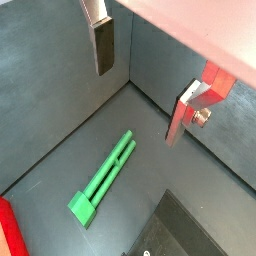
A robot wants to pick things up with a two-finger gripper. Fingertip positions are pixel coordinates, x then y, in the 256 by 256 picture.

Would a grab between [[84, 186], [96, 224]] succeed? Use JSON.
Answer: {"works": true}

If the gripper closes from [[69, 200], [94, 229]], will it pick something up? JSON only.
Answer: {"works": false, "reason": "off_balance"}

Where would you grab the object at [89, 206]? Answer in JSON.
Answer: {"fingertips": [[94, 168], [117, 193]]}

